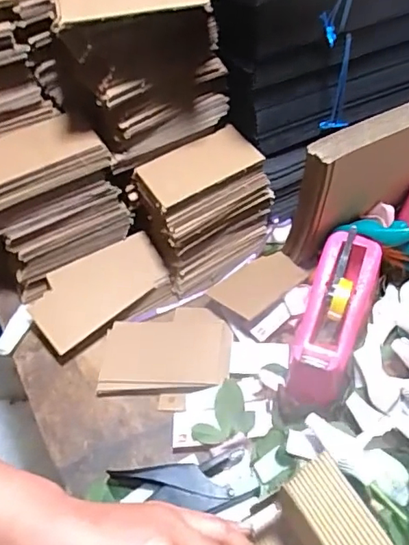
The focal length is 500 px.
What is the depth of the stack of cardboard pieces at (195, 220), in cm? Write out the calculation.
Endpoints: (178, 147), (234, 268)
Actual span ≈ 17.7 cm
Span in pixels = √((234 - 178)² + (268 - 147)²) = 133 px
Distance = focal length × actual span / span in pixels = 500 × 17.7 / 133 = 66.5 cm
